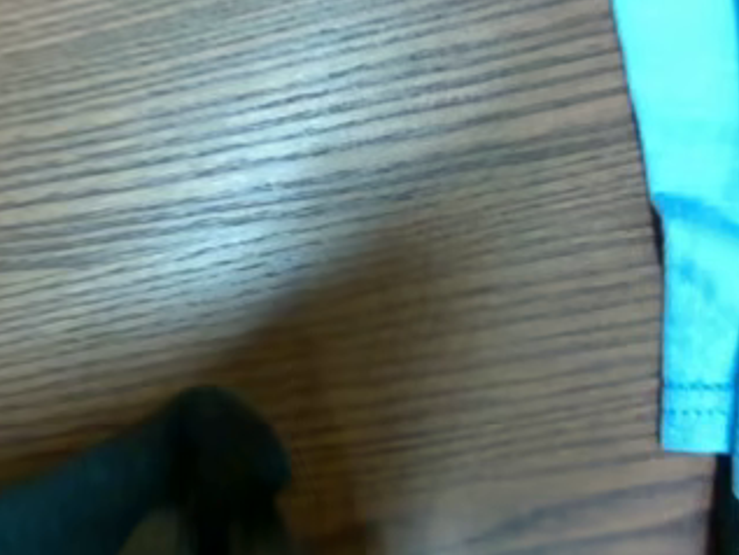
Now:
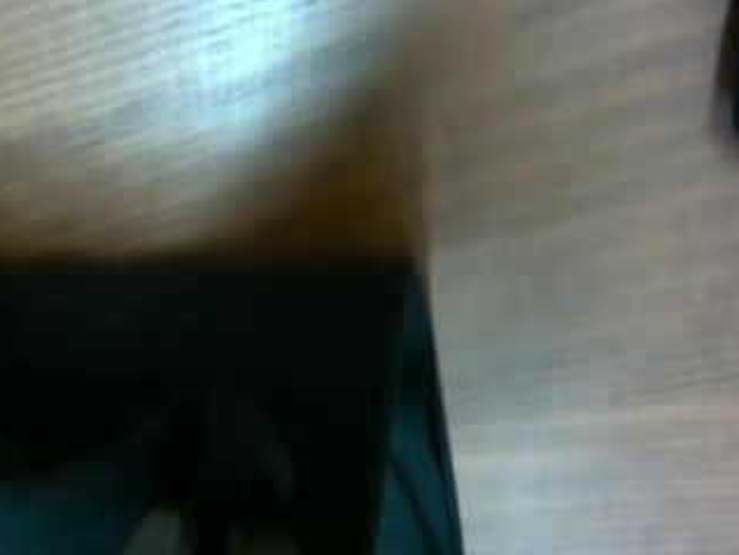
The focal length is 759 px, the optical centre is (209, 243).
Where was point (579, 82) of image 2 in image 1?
out of view
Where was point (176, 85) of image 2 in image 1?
hidden
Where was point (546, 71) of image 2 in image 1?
out of view
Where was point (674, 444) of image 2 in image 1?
out of view
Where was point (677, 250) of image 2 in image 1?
out of view
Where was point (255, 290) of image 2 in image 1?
out of view
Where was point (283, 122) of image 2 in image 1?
out of view
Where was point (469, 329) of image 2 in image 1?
out of view
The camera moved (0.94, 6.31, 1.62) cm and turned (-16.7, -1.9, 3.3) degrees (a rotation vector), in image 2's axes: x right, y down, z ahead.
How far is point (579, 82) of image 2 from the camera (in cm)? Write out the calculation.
Match in image 1: out of view, so can't triangulate
Depth ~ 18.4 cm
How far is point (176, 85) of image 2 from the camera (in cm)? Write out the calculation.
Match in image 1: hidden, so can't triangulate
Depth ~ 20.4 cm
